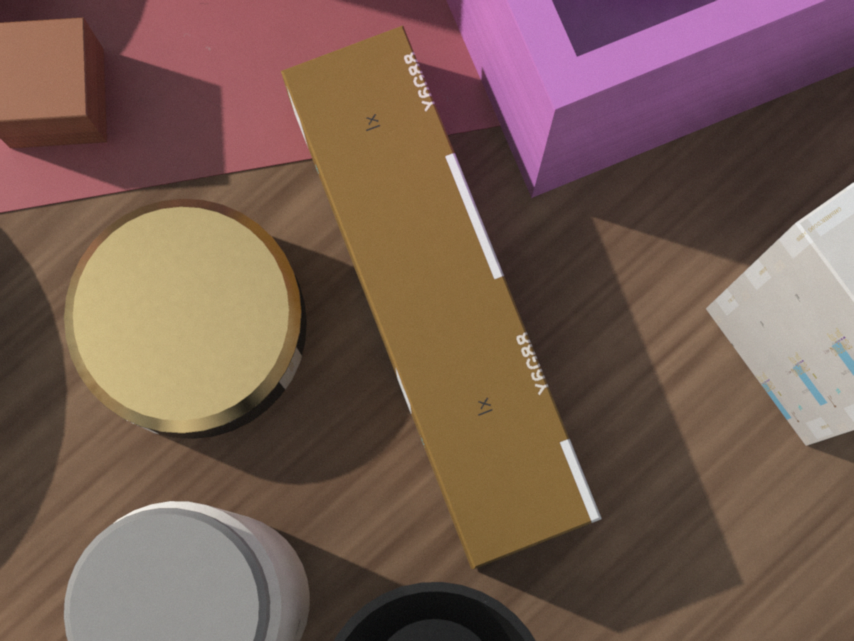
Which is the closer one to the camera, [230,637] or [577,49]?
[230,637]

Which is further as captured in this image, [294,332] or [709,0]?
[709,0]

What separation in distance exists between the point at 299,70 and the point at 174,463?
15.2 cm

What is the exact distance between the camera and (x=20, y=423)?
0.605 meters

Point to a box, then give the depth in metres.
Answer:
[439,298], 0.570 metres

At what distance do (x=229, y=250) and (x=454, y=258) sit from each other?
81mm

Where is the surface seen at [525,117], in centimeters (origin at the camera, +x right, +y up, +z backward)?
(3.4, 7.0, -55.8)

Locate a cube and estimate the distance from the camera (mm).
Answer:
(51, 84), 585 mm

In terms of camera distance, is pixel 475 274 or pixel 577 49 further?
pixel 577 49

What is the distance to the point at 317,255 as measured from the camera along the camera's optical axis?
61.4cm

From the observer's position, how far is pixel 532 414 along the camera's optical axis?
56.4 cm

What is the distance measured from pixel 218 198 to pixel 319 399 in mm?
87

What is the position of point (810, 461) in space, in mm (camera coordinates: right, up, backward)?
(143, -53, -601)

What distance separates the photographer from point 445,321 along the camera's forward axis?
56.9 cm

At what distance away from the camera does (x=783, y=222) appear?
61.5 cm

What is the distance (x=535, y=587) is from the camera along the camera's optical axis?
595mm

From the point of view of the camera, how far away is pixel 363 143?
579mm

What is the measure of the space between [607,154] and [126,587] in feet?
0.810

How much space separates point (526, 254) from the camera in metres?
0.614
